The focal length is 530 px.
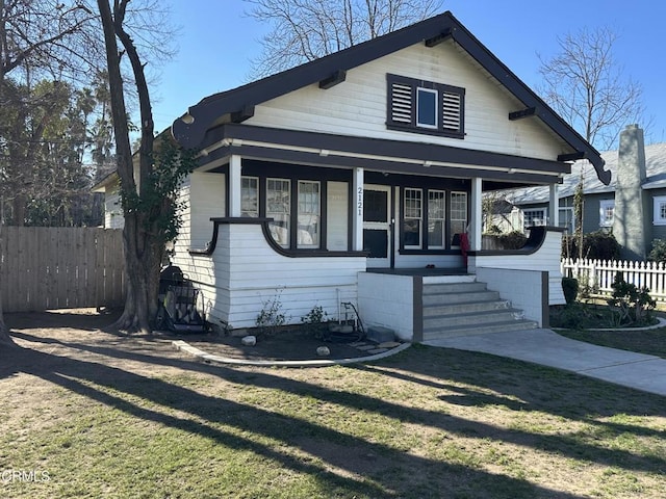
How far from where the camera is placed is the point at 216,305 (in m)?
9.87

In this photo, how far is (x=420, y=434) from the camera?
4.75 metres

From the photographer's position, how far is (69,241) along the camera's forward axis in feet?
40.7

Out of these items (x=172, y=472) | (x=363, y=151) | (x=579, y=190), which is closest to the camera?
(x=172, y=472)

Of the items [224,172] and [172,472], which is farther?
[224,172]

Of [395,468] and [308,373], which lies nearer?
[395,468]

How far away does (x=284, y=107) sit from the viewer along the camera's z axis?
10.0 metres

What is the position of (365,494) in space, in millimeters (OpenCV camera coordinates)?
(223, 1665, 3607)

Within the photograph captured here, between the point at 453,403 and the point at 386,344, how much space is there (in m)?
3.32

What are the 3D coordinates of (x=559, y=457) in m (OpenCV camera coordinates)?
(1.83, 1.69, 4.29)

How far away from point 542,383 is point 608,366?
1569 mm

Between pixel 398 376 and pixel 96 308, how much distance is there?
8.94 meters

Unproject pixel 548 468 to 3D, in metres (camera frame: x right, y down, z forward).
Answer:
(1.66, 1.69, 4.09)

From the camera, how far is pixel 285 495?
11.7 feet

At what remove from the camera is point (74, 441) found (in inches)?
175

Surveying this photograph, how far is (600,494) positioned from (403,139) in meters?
8.76

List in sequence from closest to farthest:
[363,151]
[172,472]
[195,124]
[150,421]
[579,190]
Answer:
[172,472] < [150,421] < [195,124] < [363,151] < [579,190]

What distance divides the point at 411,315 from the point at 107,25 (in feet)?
25.3

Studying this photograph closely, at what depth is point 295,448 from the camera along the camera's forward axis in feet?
14.3

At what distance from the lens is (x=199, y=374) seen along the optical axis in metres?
6.67

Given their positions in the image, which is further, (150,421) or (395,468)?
(150,421)

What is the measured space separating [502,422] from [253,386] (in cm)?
277

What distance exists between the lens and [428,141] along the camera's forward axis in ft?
38.6
